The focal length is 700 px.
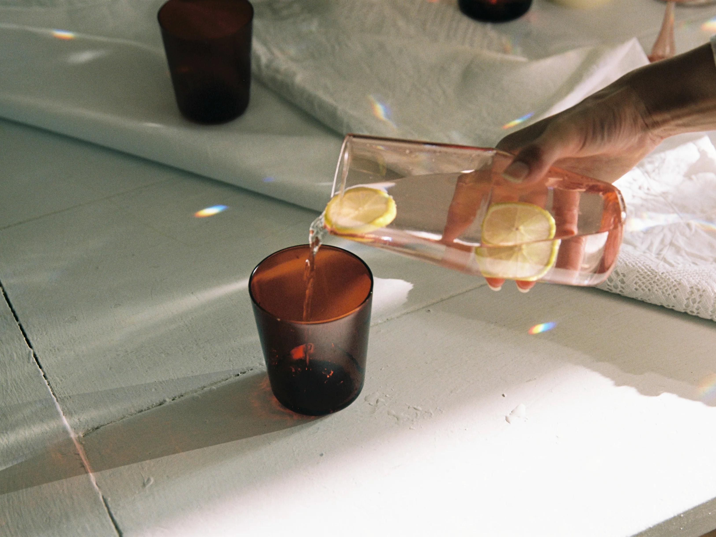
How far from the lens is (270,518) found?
1.62 feet

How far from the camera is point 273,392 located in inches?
22.3

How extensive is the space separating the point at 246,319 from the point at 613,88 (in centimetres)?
41

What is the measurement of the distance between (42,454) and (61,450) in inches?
0.6

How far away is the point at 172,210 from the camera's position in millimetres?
762

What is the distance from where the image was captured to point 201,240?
2.38ft

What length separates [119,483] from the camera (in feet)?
1.69

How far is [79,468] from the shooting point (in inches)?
20.8

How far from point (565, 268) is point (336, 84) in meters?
0.46

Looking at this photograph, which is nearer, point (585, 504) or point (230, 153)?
point (585, 504)

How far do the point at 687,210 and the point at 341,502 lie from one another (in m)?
0.48

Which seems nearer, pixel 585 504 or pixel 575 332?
pixel 585 504

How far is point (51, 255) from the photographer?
27.9 inches

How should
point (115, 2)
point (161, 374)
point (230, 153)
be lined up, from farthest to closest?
point (115, 2)
point (230, 153)
point (161, 374)

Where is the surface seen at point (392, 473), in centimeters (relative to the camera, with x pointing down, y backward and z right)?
(15, -52, 3)

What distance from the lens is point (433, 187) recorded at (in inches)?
20.8

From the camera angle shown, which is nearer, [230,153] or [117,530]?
[117,530]

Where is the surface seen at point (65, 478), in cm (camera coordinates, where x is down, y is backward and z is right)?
(16, -52, -22)

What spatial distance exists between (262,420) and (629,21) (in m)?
0.80

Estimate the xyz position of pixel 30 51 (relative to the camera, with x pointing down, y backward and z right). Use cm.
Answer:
(-30, -95, -45)

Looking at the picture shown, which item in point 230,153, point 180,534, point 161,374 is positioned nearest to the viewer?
point 180,534

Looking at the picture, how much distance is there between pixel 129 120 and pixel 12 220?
175 millimetres

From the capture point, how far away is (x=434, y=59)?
35.4 inches
